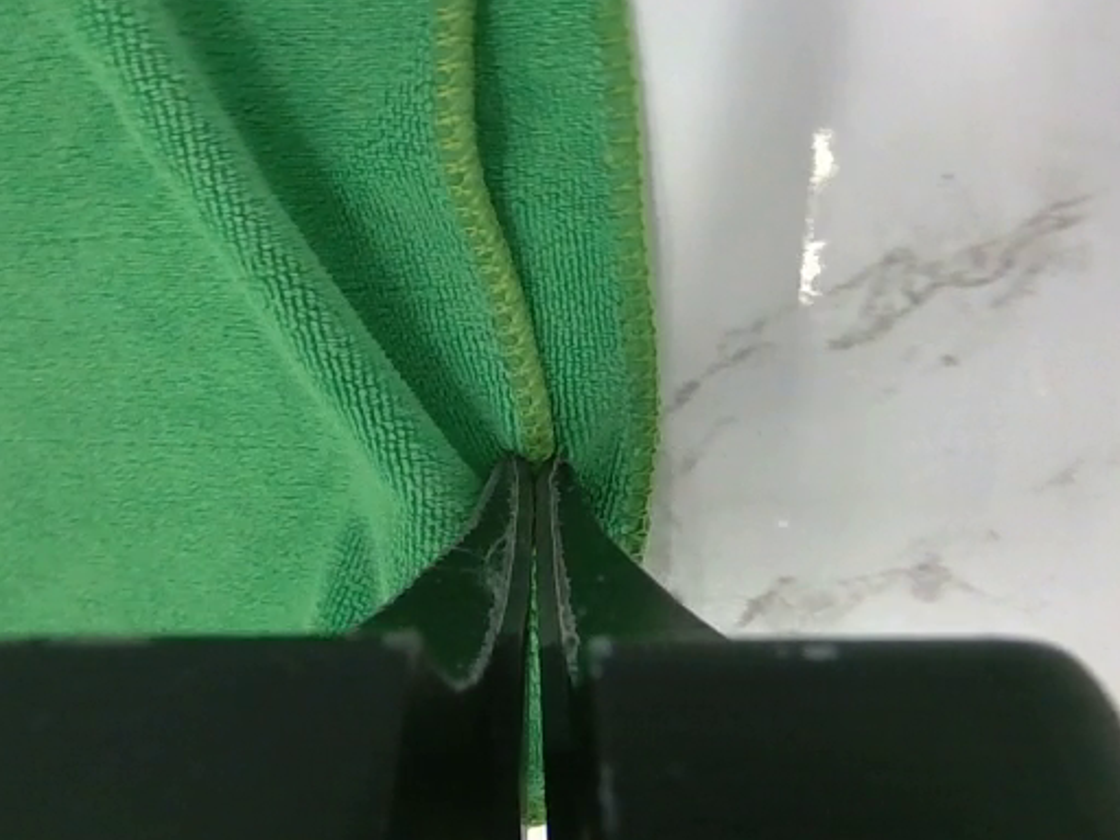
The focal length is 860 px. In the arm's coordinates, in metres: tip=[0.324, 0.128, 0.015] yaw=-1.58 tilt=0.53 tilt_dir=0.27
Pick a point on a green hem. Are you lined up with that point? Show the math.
Green hem: at (488, 230)
Spot straight below the gripper: (540, 472)
Gap right in the picture: about -0.007 m
Gap up in the picture: about 0.044 m
Picture right, in the arm's axes = (cos(yaw), sin(yaw)) = (cos(-1.58), sin(-1.58)) = (-0.009, -1.000)
Picture up, in the arm's axes = (-sin(yaw), cos(yaw)) = (1.000, -0.009)
Move = gap right * picture right + gap up * picture up = -0.007 * (-0.009, -1.000) + 0.044 * (1.000, -0.009) = (0.044, 0.007) m
Goal = tip + move = (0.324, 0.128) + (0.044, 0.007) = (0.368, 0.135) m
Length of the move = sqrt(0.044^2 + 0.007^2) = 0.045 m
Lined up (within 0.02 m)? 0.045 >= 0.02, so no
